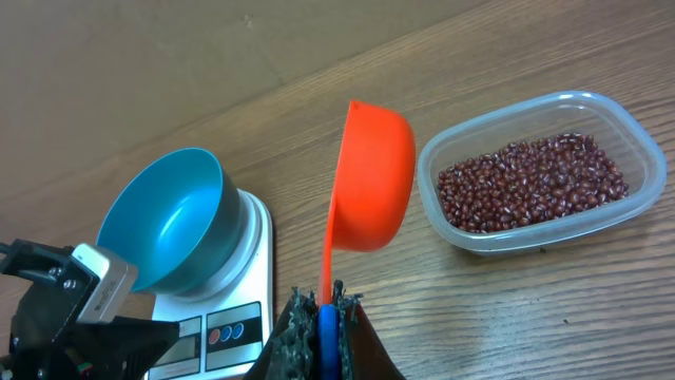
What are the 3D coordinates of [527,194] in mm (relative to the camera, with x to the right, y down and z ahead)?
(155, 5, 272)

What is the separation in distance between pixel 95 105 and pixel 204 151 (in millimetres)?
359

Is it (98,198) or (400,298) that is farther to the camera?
(98,198)

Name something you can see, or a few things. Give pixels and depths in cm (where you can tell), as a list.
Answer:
- orange plastic measuring scoop (371, 179): 11.9 cm
- clear rounded-rectangular plastic tub (642, 135)
- small dark red-brown beans (533, 183): 27.8 cm

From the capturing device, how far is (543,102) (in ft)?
0.929

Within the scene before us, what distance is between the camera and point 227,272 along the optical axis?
0.359m

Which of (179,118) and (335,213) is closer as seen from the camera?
(335,213)

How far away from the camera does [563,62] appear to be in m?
0.386

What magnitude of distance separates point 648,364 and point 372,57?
46.2cm

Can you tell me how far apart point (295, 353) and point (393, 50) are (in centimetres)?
52.3

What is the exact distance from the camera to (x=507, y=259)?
0.977 feet

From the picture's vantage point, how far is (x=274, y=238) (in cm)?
41.0

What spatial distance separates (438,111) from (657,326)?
28.1 centimetres

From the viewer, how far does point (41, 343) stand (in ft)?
0.683

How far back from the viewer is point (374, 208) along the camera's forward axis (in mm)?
119

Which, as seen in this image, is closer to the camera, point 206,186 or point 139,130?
point 206,186

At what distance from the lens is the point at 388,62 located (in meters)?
0.505

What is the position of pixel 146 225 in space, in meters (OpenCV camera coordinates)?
(-0.232, 0.045, 0.418)
